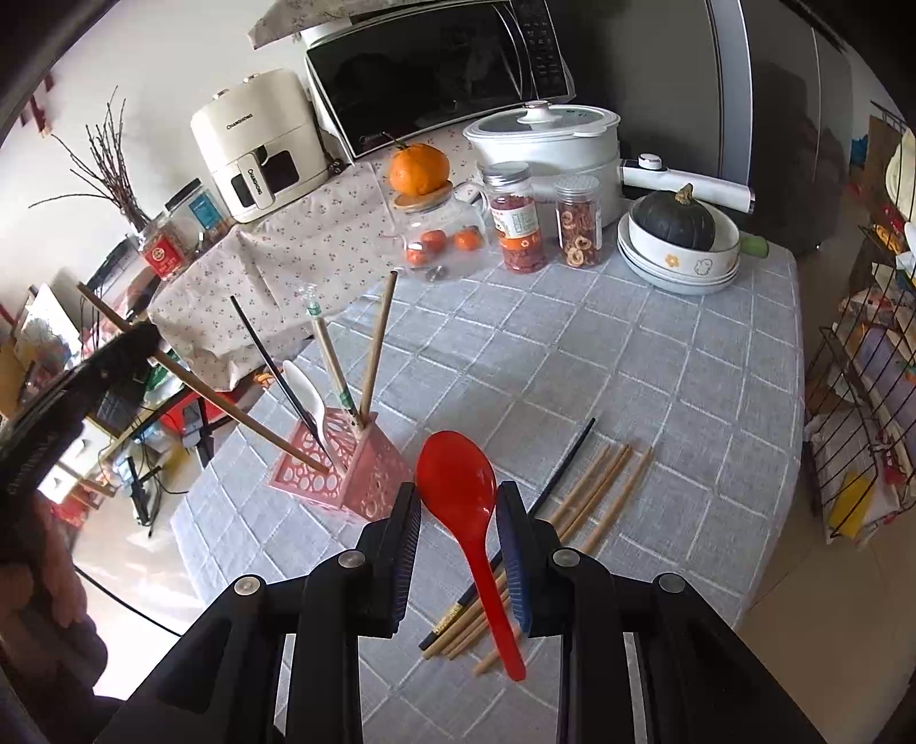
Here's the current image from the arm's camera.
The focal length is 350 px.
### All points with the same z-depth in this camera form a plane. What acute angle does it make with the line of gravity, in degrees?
49°

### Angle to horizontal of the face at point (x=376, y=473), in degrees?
87°

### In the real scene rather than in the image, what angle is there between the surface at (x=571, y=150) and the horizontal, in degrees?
89°

